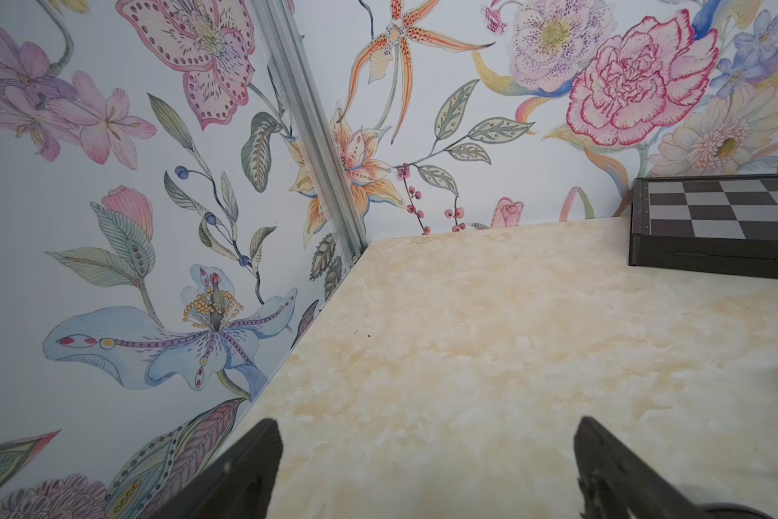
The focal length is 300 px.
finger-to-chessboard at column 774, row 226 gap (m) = 0.379
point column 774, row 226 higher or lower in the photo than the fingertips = higher
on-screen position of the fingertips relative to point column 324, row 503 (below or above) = above
